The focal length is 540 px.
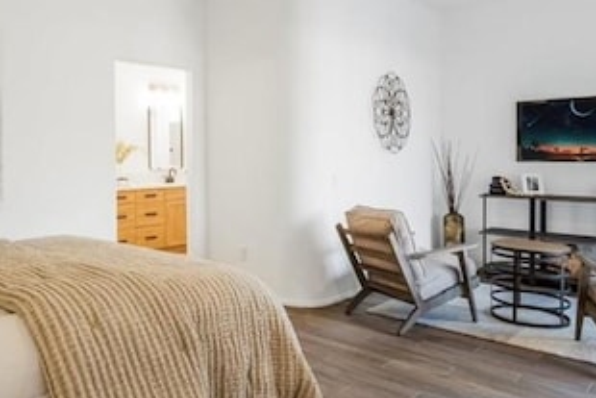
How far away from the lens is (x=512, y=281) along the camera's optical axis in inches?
183

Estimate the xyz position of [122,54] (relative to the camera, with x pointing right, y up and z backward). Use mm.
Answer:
(-1441, 1179, -4131)

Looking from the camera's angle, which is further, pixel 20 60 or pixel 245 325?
pixel 20 60

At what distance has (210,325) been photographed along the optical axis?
1.66 m

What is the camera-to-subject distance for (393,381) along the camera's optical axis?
3.13 meters

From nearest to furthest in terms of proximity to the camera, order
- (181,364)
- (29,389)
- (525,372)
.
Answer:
(29,389) < (181,364) < (525,372)

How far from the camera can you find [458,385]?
123 inches

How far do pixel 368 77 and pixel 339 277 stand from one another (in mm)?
1866

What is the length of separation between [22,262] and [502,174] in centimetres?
531

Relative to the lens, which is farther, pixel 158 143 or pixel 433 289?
pixel 158 143

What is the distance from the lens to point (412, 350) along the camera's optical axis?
11.8 feet

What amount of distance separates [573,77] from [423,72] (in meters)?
1.35

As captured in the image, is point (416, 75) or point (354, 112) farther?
point (416, 75)

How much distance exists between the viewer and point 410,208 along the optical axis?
589cm

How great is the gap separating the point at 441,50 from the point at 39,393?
6.03 meters

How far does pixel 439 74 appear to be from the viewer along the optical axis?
640cm

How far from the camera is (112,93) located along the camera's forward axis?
4057 millimetres

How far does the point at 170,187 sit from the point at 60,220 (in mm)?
2666

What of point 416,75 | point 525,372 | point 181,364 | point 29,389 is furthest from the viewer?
point 416,75

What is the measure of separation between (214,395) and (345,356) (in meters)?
1.92

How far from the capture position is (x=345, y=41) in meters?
4.83

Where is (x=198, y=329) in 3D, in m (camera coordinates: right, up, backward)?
(-0.31, -0.39, -1.62)

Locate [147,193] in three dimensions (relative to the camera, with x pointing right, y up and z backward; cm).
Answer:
(-178, 7, -608)
